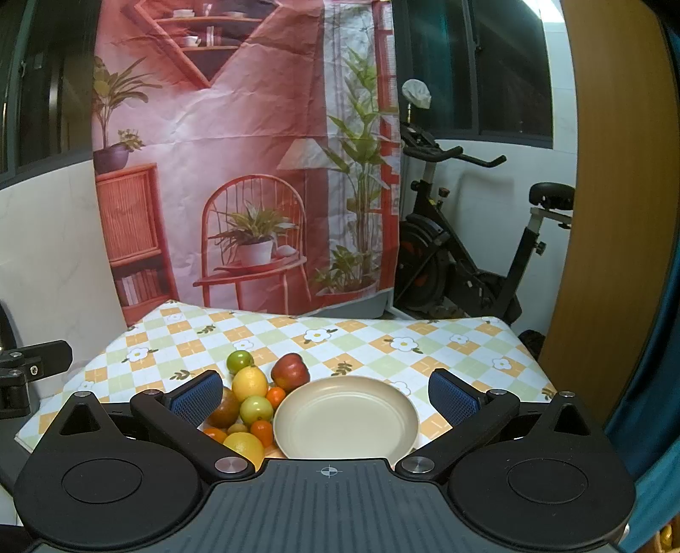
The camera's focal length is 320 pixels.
Q1. closer to camera: point (185, 209) or point (452, 288)?
A1. point (185, 209)

Q2. How big is the depth gap between point (375, 194) and point (523, 260)? Roughly is fine.
A2. 11 inches

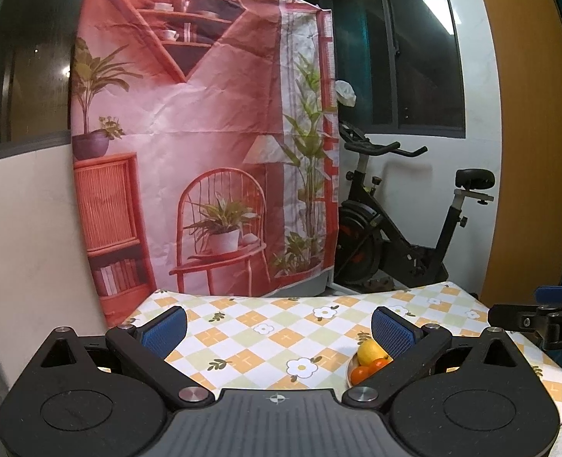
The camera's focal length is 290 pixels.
Q3. closer to camera: point (347, 89) or point (323, 357)?
A3. point (323, 357)

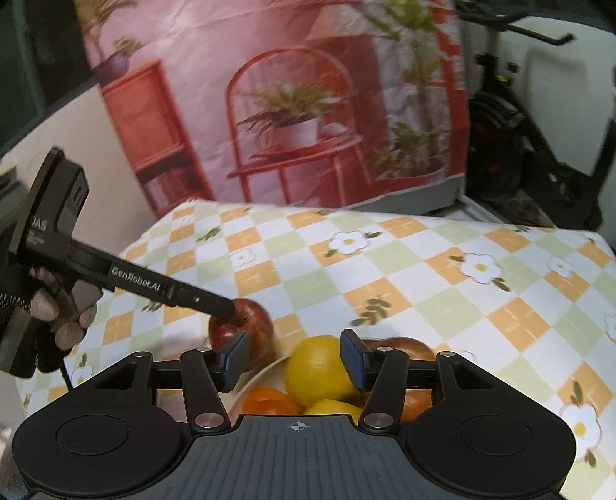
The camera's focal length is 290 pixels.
Q4. closer to camera: point (79, 262) or point (489, 126)?
A4. point (79, 262)

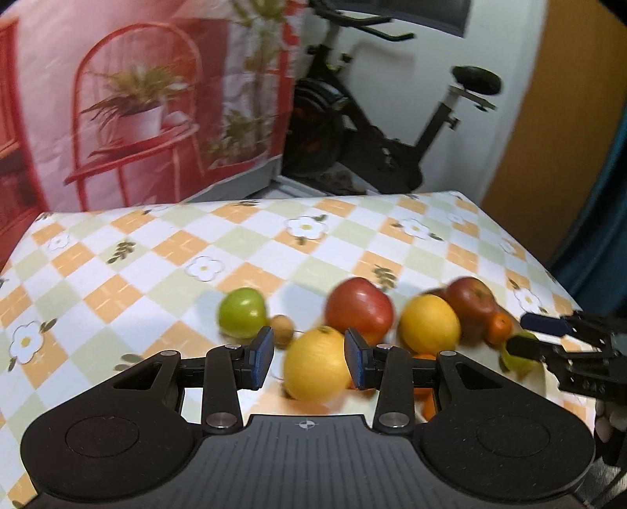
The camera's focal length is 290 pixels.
Q5. closer to camera: point (244, 151) or point (372, 92)?
A5. point (244, 151)

